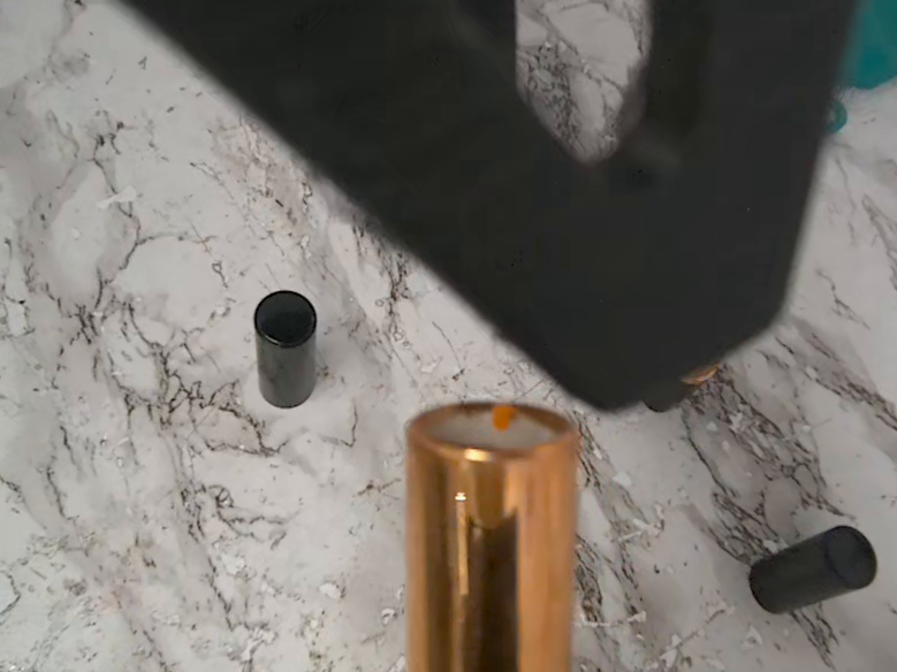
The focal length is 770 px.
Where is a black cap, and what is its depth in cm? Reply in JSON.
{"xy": [816, 570], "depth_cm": 25.8}
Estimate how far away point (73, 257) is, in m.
0.29
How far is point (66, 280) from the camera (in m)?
0.28
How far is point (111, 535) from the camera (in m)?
0.25
